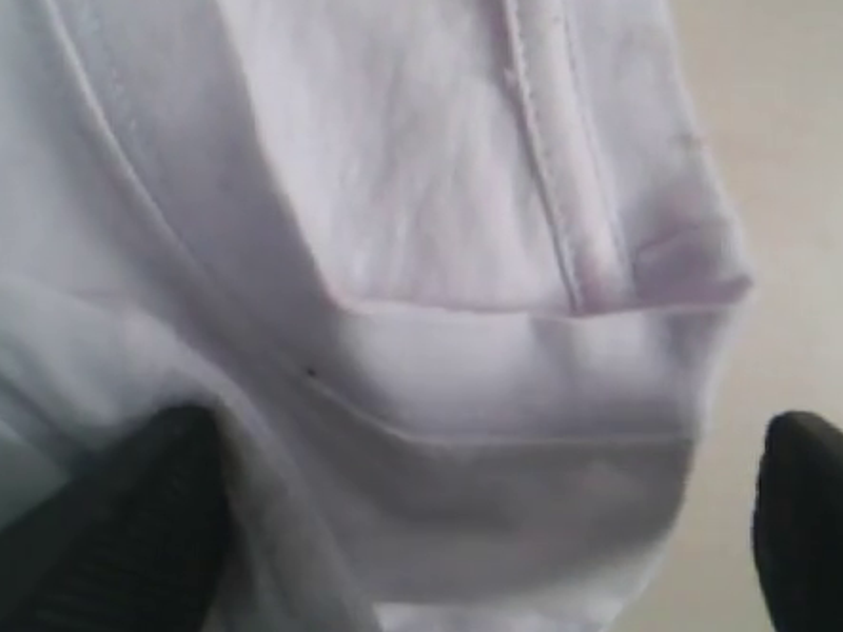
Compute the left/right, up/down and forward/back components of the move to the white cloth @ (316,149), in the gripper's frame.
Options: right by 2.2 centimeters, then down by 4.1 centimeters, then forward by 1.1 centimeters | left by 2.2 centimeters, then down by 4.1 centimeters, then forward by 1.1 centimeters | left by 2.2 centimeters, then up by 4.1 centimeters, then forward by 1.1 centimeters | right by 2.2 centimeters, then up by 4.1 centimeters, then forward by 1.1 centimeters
left by 2.2 centimeters, then up by 4.1 centimeters, then forward by 1.1 centimeters

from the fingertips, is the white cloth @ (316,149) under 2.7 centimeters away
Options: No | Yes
No

